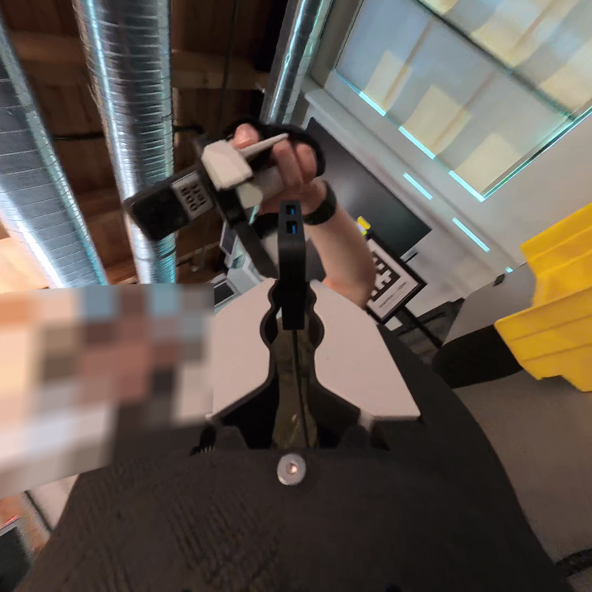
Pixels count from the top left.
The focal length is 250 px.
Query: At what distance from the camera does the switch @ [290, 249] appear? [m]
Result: 0.11
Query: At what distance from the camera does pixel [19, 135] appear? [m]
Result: 1.41
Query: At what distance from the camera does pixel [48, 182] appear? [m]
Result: 1.68
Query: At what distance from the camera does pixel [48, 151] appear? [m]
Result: 1.57
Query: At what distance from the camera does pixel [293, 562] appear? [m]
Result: 0.04
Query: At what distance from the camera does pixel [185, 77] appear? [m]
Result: 2.11
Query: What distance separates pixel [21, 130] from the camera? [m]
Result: 1.40
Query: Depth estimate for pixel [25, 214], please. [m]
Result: 1.73
